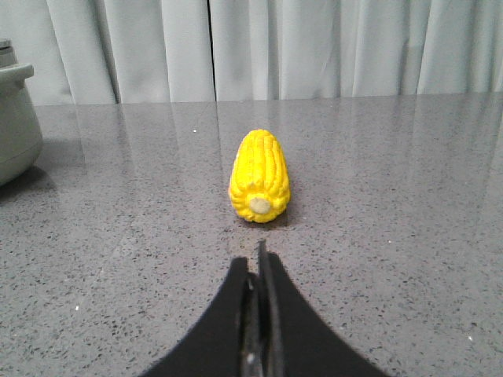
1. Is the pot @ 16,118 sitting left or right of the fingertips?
left
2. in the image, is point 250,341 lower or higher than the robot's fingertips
lower
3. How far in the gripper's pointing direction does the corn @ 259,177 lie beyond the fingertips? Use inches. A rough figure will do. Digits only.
8
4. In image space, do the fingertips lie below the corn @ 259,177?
yes
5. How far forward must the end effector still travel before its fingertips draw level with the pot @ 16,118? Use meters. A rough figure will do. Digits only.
0.29
